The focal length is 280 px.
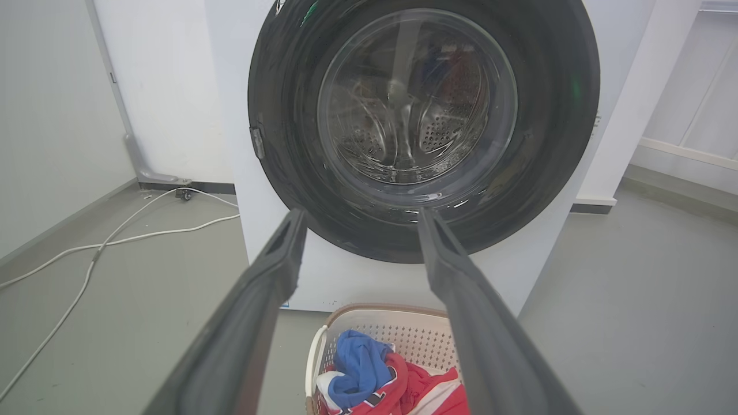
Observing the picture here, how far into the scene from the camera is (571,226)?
1072 millimetres

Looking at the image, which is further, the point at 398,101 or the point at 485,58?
the point at 398,101

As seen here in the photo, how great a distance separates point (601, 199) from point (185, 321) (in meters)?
1.509

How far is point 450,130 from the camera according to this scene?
1.607ft

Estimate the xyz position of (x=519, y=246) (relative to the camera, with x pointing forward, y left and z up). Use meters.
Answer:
(0.542, -0.295, -0.092)

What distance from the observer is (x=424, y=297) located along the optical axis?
2.024 feet

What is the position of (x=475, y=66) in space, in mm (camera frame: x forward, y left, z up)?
(413, -161, 196)

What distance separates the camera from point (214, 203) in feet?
3.708

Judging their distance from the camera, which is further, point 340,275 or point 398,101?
point 340,275

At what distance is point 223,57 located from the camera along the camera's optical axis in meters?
0.405

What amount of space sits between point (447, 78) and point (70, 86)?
1125 millimetres

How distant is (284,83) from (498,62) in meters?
0.302

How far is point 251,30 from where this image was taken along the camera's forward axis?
0.386 m

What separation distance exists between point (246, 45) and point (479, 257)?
541mm

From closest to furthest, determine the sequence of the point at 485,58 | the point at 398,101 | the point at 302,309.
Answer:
the point at 485,58, the point at 398,101, the point at 302,309

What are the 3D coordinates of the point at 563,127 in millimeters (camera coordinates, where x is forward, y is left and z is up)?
(392, -278, 102)

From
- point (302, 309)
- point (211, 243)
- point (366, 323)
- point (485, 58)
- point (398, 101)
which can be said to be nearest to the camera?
point (485, 58)

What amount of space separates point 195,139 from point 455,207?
1035 mm

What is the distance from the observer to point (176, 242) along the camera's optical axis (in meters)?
0.913

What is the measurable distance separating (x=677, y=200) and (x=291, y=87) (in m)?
1.781

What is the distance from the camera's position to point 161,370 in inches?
21.68

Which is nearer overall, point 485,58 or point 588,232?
point 485,58

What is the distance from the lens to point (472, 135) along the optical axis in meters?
0.487
